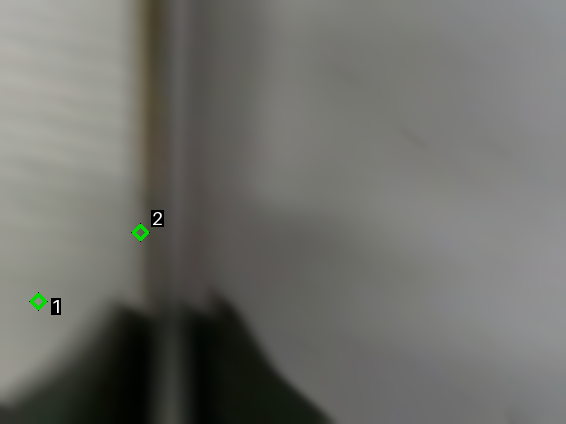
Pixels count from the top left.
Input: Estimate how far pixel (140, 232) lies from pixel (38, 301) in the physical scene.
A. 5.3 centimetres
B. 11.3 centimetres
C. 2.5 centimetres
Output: C
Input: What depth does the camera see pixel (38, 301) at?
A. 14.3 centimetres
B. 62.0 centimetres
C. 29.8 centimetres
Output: A
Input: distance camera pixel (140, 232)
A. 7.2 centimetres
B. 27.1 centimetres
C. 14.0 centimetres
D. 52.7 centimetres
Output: C
